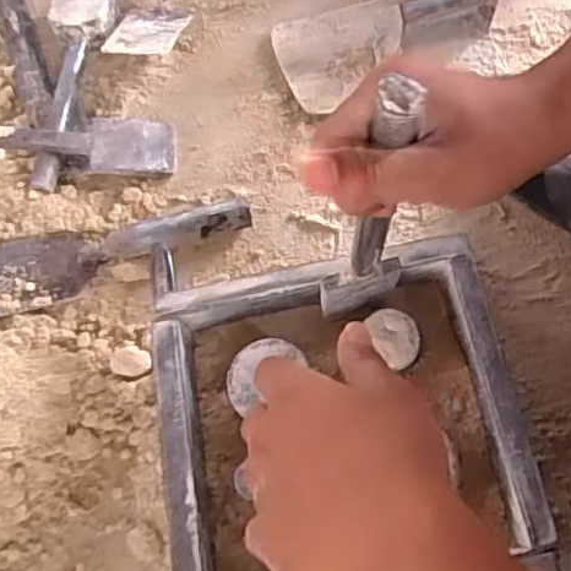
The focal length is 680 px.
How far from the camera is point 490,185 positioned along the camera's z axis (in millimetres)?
289

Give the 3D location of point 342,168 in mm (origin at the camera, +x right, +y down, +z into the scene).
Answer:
(24, -49, 280)

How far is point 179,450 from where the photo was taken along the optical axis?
0.487 meters

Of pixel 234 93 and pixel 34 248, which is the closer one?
pixel 34 248

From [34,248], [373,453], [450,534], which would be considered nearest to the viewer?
[450,534]

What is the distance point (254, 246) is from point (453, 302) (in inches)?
8.46

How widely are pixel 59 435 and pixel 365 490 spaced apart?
1.374ft

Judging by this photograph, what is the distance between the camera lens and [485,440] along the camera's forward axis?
50.7 cm

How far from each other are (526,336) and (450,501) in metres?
0.427

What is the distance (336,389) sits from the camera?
0.281m

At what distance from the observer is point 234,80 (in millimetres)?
705

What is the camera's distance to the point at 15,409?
576 mm

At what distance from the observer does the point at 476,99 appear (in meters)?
0.286

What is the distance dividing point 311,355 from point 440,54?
372 mm

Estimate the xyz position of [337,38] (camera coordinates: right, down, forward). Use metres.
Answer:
(0.056, -0.267, 0.709)

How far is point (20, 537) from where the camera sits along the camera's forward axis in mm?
596

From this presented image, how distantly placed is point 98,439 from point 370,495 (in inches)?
16.67

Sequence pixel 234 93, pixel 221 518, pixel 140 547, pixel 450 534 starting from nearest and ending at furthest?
pixel 450 534
pixel 221 518
pixel 140 547
pixel 234 93

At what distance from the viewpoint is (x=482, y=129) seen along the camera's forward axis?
0.280m

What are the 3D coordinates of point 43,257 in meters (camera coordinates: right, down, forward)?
(-0.213, -0.028, 0.634)

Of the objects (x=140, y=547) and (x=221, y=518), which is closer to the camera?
(x=221, y=518)

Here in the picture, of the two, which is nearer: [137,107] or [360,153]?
[360,153]

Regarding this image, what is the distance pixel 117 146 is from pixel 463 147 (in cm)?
45.6
